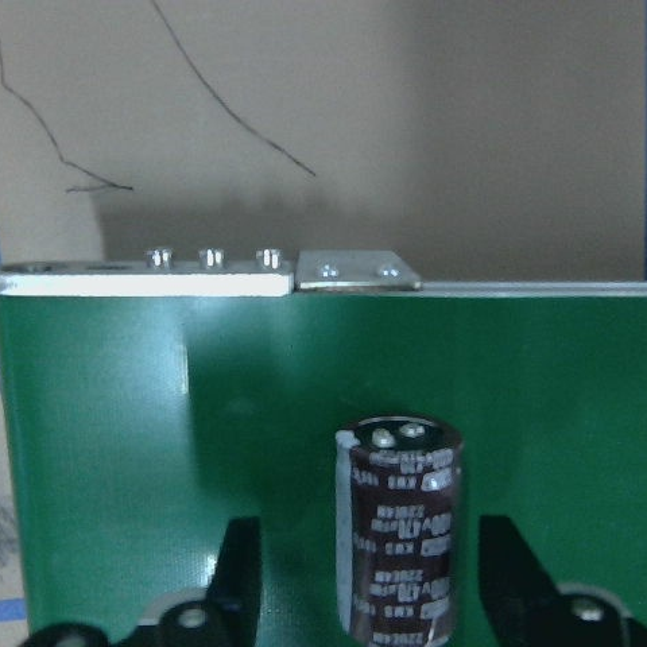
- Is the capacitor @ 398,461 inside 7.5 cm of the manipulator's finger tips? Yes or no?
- yes
